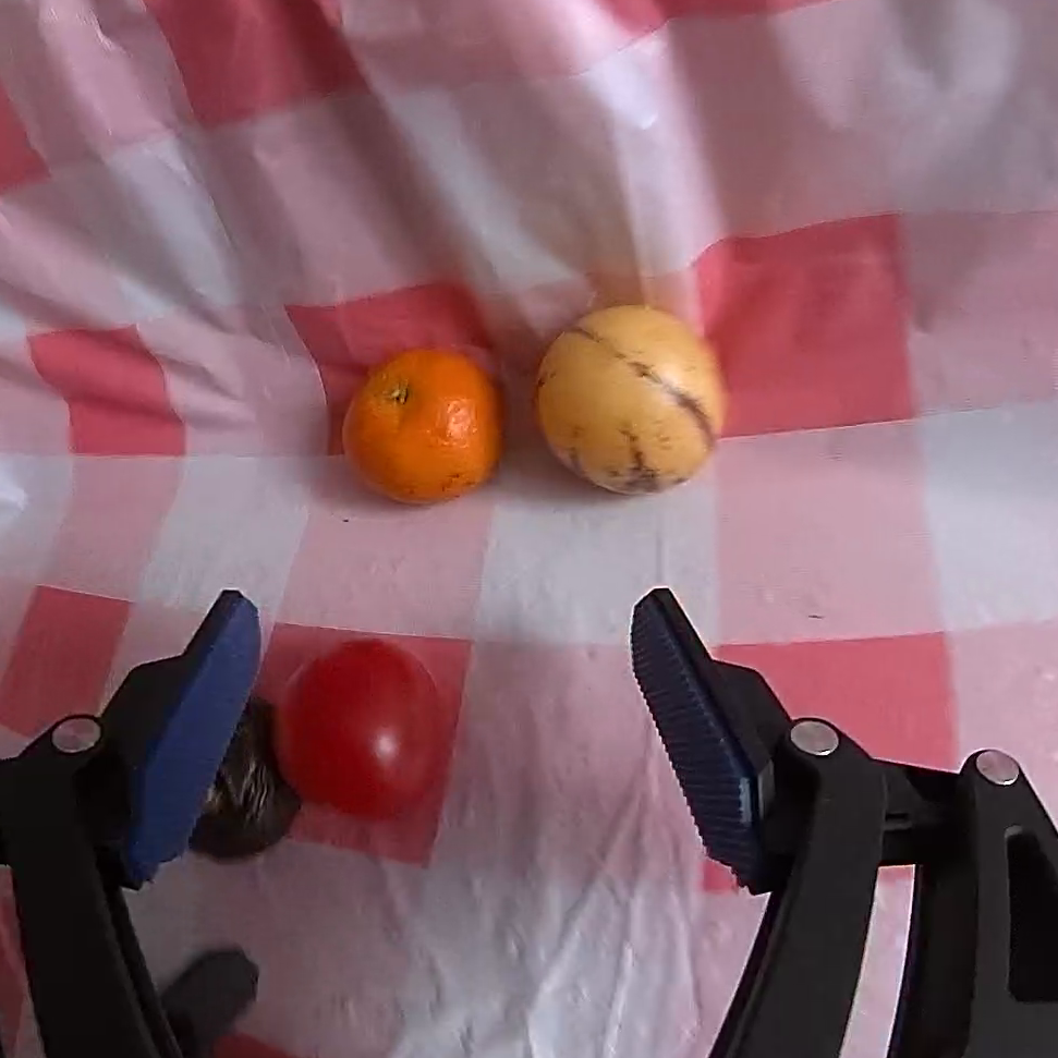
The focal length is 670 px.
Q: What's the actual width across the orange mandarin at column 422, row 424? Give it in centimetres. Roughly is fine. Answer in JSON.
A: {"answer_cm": 4}
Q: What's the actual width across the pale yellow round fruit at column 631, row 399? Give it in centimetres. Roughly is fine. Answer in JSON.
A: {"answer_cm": 4}
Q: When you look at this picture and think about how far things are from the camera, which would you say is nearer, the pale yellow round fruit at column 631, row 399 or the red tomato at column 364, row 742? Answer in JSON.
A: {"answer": "red tomato"}
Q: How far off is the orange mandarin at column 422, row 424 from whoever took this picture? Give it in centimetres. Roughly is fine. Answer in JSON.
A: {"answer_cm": 16}
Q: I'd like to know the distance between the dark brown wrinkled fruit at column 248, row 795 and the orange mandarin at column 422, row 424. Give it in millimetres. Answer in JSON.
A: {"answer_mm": 97}
